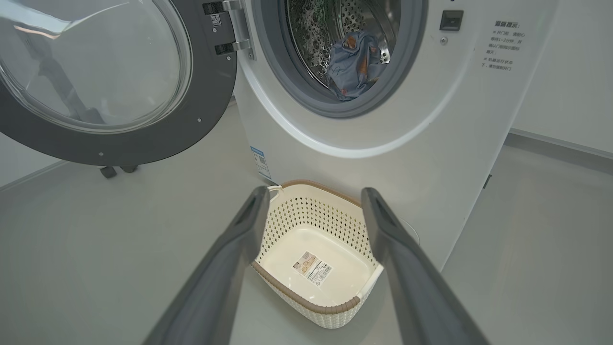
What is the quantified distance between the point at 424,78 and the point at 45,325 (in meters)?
0.855

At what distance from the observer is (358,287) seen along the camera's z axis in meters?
0.483

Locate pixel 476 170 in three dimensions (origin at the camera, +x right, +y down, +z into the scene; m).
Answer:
(0.233, -0.001, 0.313)

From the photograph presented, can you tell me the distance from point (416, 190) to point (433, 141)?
99 mm

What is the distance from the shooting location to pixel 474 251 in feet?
1.737

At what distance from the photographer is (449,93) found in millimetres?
286

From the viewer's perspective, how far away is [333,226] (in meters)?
0.573

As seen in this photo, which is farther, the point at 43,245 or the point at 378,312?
the point at 43,245

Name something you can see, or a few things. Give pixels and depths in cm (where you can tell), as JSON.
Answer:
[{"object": "clothes", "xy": [354, 64], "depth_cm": 43.7}, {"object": "drum", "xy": [316, 33]}]

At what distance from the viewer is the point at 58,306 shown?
1.625ft

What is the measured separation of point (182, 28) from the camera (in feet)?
1.337

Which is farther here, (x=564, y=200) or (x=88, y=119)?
(x=564, y=200)

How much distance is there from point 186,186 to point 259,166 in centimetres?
27.3

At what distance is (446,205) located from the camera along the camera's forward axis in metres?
0.372

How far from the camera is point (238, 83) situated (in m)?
0.561

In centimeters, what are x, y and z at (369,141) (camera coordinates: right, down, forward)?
(11.7, -5.4, 42.1)

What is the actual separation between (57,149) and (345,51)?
1.832 ft

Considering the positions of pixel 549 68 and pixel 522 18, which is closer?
pixel 522 18
